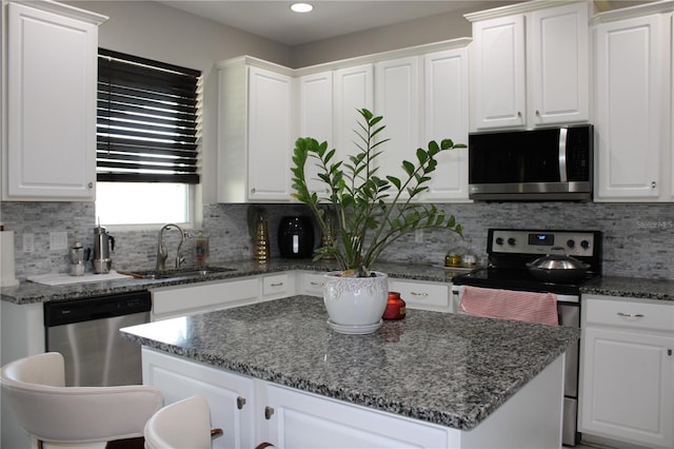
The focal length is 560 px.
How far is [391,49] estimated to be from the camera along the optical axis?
442 centimetres

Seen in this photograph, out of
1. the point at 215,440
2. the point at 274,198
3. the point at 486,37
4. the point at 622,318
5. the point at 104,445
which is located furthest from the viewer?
the point at 274,198

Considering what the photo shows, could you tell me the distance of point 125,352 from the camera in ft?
9.67

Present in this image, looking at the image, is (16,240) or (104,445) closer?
(104,445)

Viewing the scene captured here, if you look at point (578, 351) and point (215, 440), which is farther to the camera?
point (578, 351)

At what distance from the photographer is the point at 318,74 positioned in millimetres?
4371

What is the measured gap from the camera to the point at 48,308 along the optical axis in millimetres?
2637

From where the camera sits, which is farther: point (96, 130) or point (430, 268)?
point (430, 268)

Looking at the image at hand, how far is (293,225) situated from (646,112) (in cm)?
266

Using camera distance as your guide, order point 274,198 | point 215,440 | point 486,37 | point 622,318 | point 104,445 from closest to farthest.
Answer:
point 104,445 < point 215,440 < point 622,318 < point 486,37 < point 274,198

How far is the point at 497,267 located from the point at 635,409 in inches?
47.6

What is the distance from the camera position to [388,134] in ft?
13.2

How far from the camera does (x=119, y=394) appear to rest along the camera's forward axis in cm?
134

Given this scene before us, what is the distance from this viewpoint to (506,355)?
157 cm

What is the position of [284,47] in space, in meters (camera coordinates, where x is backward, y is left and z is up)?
(-4.97, 0.47, 1.58)

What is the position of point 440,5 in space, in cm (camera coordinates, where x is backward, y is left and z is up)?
(-398, -74, 157)

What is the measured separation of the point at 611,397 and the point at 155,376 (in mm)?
2374

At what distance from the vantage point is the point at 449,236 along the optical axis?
412 cm

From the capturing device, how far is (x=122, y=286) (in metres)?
2.96

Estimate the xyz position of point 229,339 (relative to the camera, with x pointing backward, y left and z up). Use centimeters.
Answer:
(-174, 34, -36)

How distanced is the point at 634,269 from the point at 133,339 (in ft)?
9.67

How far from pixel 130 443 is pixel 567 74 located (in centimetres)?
300

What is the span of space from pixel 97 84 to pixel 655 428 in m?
3.71
